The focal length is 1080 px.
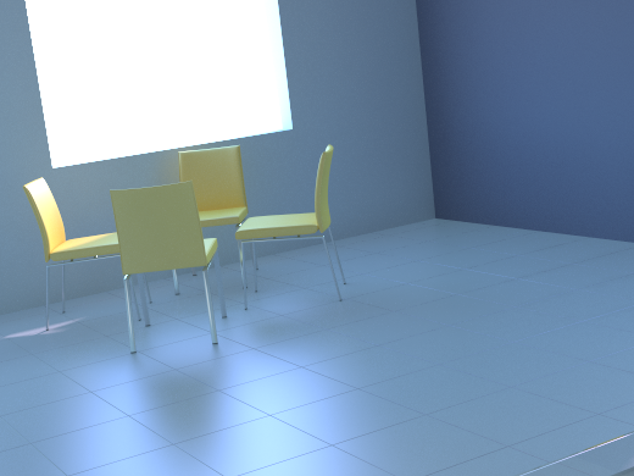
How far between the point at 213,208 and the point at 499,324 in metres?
2.08

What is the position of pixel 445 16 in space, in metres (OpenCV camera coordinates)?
(0.77, -1.32, 6.56)

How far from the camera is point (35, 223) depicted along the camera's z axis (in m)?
5.66

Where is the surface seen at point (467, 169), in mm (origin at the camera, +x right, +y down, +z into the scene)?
(915, -418, 6647)

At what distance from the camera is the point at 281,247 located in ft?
21.1

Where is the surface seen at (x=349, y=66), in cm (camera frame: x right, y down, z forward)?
(19, -103, 657)

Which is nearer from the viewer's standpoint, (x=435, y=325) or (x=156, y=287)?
(x=435, y=325)

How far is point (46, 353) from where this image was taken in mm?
4709

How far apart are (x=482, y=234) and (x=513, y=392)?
281 centimetres

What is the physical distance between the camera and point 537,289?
191 inches

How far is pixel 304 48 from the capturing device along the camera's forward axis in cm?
640

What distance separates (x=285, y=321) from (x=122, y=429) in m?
1.33

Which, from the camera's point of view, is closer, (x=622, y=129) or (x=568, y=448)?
(x=568, y=448)

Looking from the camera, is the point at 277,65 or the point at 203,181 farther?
the point at 277,65

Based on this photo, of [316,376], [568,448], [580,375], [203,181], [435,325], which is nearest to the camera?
[568,448]

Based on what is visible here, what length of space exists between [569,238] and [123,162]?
2.45m

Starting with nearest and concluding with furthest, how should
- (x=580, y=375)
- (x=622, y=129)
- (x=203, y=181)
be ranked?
(x=580, y=375) < (x=622, y=129) < (x=203, y=181)

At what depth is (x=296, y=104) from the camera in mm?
6408

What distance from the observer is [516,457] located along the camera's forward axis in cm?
301

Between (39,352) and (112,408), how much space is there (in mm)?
1045

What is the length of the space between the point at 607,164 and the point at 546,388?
2.42 meters

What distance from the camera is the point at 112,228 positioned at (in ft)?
19.3

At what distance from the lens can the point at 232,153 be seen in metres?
5.89
